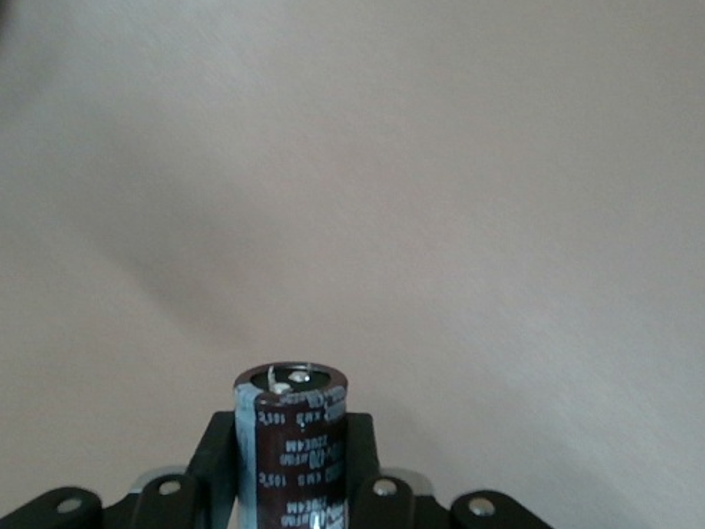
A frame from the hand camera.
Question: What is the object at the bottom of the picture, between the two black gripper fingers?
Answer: A brown electrolytic capacitor

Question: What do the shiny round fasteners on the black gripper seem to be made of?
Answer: Metal

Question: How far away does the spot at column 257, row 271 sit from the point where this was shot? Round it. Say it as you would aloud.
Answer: Twenty-six centimetres.

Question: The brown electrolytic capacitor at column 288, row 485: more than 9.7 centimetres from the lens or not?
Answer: Yes.

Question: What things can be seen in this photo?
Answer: A capacitor, black gripper fingers, a plain pale surface

